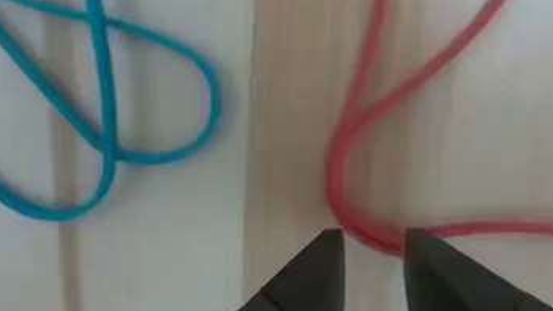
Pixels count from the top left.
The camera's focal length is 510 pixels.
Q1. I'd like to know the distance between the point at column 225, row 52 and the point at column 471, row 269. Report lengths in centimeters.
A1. Approximately 6.6 cm

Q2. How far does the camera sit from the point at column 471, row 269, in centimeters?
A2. Approximately 8.1 cm

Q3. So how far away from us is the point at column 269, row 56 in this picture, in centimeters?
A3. Approximately 11.1 cm

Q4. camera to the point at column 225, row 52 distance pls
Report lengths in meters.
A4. Approximately 0.112 m

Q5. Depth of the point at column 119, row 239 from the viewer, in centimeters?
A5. Approximately 12.7 cm

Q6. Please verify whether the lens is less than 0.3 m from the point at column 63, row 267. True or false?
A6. True

